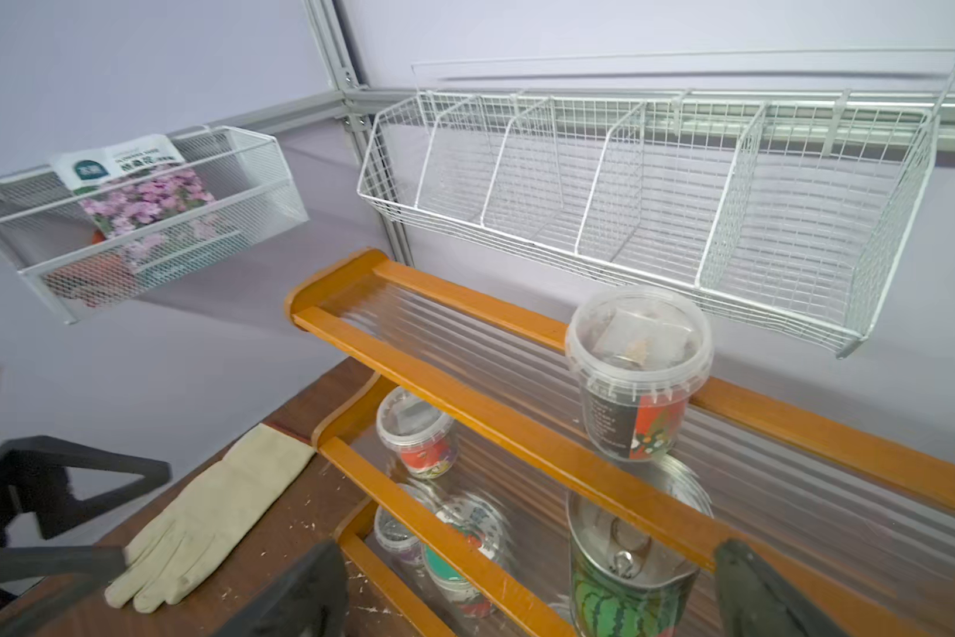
The top cup @ (637, 335): how wide, in centimeters?
about 6.0 cm
What's the camera's distance to the top cup @ (637, 335), in centimeters?
about 19.4 cm
Compute the depth of the watermelon tin @ (634, 579) in camera coordinates. Measure in centimeters.
about 18.5 cm
Using depth, how far is the top cup @ (637, 335) from the watermelon tin @ (634, 579), in centimeters?
about 10.8 cm
